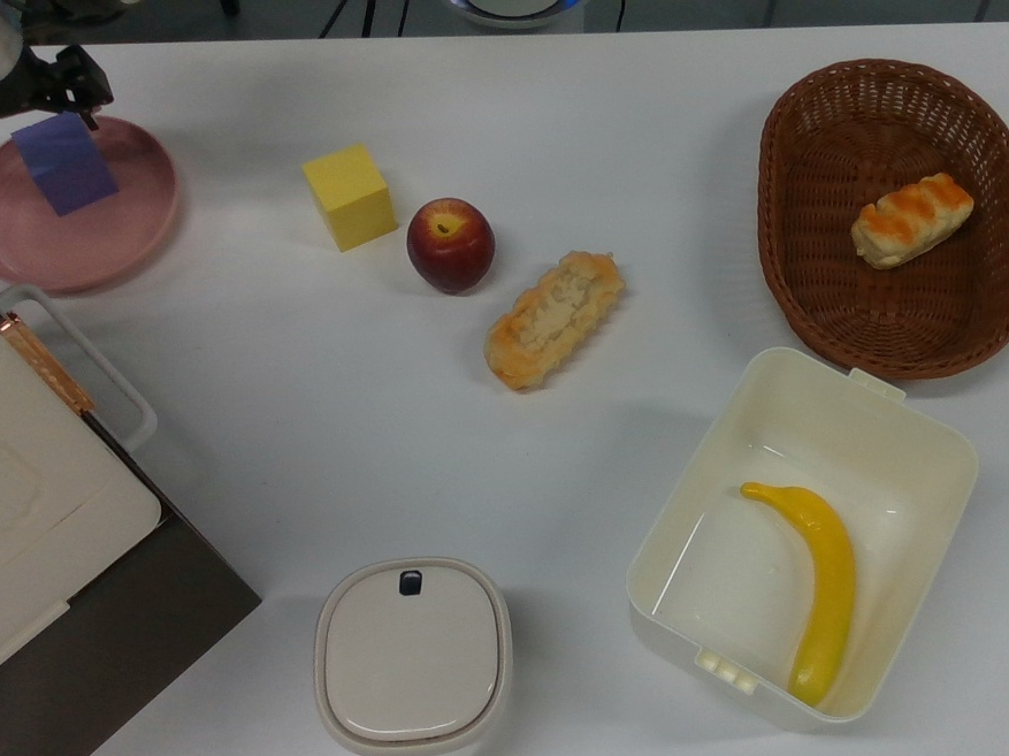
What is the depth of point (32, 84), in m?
0.802
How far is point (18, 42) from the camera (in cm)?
75.1
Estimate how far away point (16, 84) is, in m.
0.782
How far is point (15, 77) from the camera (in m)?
0.775
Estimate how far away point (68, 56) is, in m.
0.832
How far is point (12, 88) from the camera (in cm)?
77.9
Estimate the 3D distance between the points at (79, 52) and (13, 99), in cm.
7.5
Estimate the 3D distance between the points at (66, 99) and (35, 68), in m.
0.062
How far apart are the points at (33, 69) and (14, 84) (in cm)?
2.7
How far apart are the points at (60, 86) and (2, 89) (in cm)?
9.6
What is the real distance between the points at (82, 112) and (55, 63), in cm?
6.5
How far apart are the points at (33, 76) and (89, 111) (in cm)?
10.1
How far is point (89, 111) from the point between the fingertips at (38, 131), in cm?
5.7
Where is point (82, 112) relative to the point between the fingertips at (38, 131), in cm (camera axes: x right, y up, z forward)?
5.2, 1.0, -2.6
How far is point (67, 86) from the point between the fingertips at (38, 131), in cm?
6.6
